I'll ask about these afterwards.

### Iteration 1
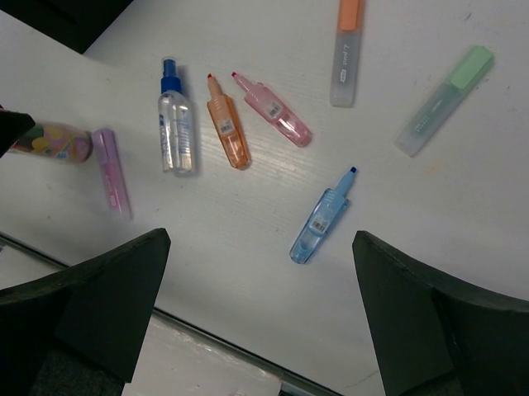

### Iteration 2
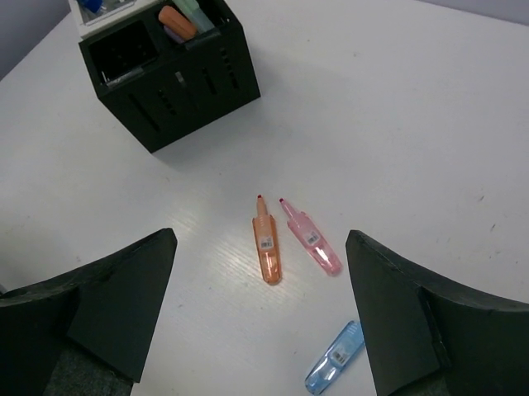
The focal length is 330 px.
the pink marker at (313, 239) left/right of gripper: right
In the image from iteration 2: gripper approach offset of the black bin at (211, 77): 30.4 cm
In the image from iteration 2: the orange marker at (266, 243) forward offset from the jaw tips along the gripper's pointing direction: 12.6 cm
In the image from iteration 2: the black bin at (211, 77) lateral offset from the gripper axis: 7.4 cm to the left
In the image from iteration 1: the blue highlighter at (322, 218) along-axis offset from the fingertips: 11.2 cm
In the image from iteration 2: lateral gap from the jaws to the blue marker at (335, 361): 7.1 cm to the right
